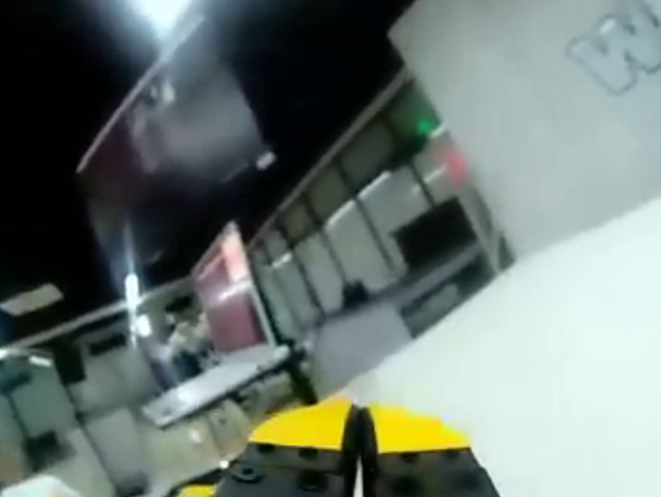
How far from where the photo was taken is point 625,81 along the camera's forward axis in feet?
6.235

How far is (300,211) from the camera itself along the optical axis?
17.596ft

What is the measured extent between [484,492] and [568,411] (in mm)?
289

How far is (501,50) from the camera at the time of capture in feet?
7.809

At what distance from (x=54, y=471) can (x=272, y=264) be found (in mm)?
4195

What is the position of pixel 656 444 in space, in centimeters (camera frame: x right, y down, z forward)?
(20.1, 13.0, 17.1)

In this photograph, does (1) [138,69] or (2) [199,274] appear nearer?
(2) [199,274]

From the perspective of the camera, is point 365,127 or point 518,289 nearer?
point 518,289

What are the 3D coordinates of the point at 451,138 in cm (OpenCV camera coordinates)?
(90.8, -81.6, 286.4)

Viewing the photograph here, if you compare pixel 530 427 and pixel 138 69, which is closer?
pixel 530 427

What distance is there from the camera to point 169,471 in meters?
3.266

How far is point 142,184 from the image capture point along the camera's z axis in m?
0.822

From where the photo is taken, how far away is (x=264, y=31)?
2596 mm

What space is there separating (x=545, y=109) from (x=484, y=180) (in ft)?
2.289

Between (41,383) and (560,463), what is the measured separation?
4873 mm

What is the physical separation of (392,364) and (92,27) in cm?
229.2

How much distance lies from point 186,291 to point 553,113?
4.600m

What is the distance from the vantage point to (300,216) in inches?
211.87

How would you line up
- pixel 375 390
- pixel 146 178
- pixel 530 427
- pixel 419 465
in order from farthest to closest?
1. pixel 146 178
2. pixel 375 390
3. pixel 530 427
4. pixel 419 465

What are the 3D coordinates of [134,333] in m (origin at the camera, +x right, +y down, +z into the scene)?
(-2.566, 1.150, 4.814)

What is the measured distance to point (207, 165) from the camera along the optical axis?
711mm

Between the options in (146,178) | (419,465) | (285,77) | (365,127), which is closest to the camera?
(419,465)

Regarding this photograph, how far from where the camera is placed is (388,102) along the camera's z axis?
3.950m
